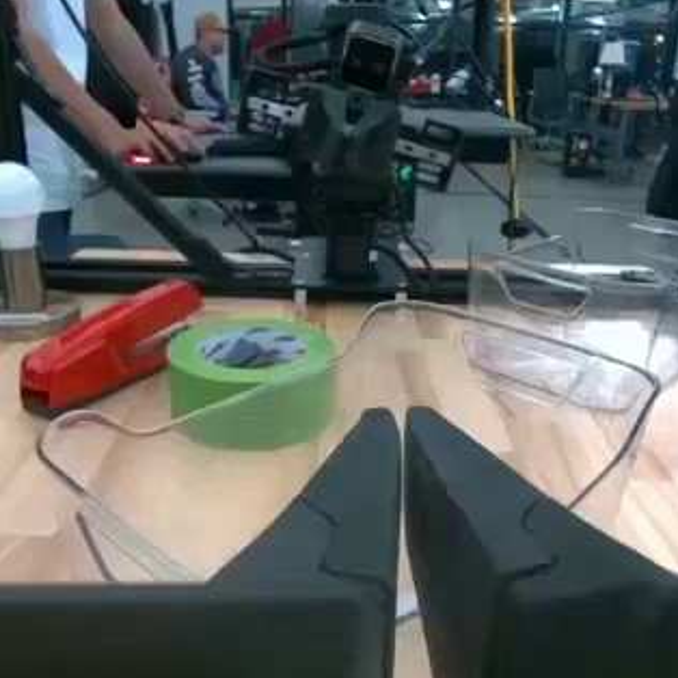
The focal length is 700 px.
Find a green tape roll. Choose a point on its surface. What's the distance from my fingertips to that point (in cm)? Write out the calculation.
Where the fingertips would meet: pixel (404, 437), depth: about 10.9 cm
Green tape roll: pixel (229, 355), depth: about 50.3 cm
Forward = object depth - fingertip depth = 50.3 - 10.9 = 39.4 cm
Right of the fingertips: about -8.7 cm
Down from the fingertips: about 0.8 cm
Straight-line distance = sqrt(forward^2 + right^2 + down^2) = sqrt(39.4^2 + (-8.7)^2 + 0.8^2) = 40.4 cm
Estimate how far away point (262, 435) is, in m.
0.471
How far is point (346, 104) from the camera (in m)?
0.563
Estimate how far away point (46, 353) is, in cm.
51.3
